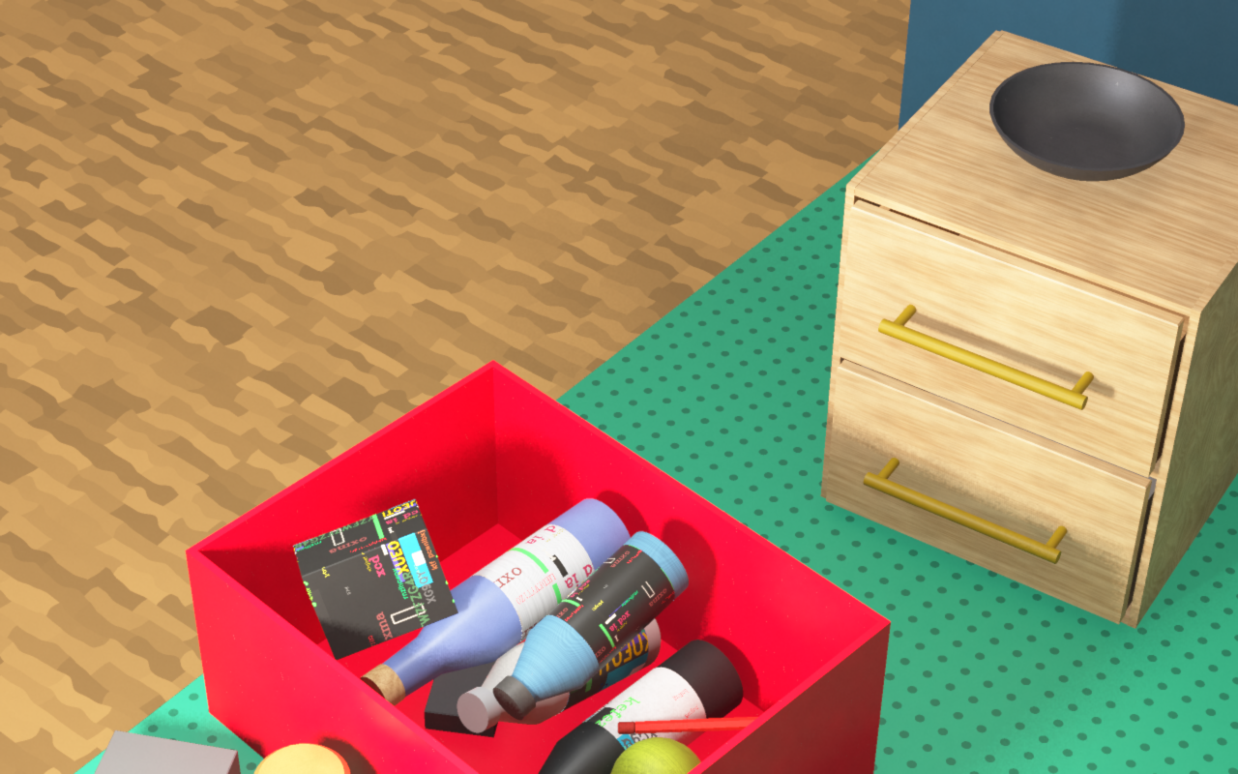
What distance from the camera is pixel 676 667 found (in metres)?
1.81

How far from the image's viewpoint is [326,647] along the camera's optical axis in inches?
75.11

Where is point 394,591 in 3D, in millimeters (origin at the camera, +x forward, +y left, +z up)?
(1726, 157, -143)

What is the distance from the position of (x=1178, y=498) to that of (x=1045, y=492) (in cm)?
10.4

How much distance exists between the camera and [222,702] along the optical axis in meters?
1.83

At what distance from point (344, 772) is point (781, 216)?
1.83 metres

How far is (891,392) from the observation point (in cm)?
192.1

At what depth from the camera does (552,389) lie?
121.78 inches

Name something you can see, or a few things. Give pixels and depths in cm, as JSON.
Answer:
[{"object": "box", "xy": [374, 580], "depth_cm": 172.0}, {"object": "pencil", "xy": [684, 726], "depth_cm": 176.1}]

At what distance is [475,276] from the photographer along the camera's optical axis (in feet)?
10.72

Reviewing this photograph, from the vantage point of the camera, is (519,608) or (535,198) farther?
(535,198)

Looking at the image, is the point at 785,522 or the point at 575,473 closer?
the point at 575,473

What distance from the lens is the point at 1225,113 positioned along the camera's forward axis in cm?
192.0

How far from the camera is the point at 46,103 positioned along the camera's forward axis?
357.2 cm

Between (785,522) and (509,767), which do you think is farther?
(785,522)

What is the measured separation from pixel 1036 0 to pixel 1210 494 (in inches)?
20.93

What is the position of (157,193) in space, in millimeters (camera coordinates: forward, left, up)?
(3404, 638, 266)

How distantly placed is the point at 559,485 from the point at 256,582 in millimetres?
252
